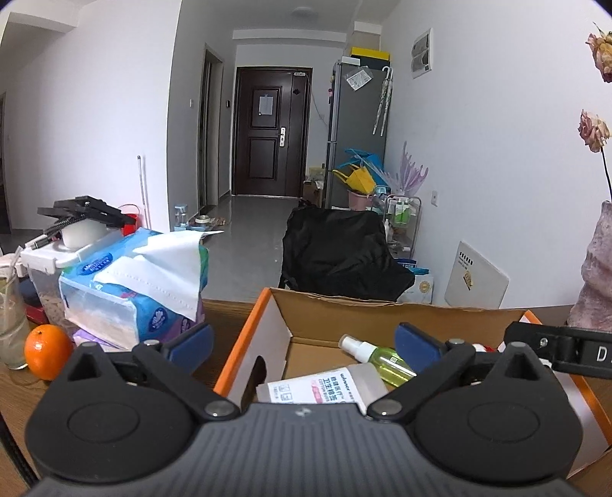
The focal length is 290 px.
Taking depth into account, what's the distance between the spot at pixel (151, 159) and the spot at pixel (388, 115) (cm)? Close to 225.8 cm.
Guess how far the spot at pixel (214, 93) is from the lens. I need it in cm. The camera is 325.0 cm from the spot at pixel (214, 93).
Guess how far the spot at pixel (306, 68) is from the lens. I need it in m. About 3.722 m from the camera.
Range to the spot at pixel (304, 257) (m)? Depth: 1.315 m.
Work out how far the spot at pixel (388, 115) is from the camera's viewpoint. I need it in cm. Looks like 249.2 cm.
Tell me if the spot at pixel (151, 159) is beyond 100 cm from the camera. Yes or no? yes
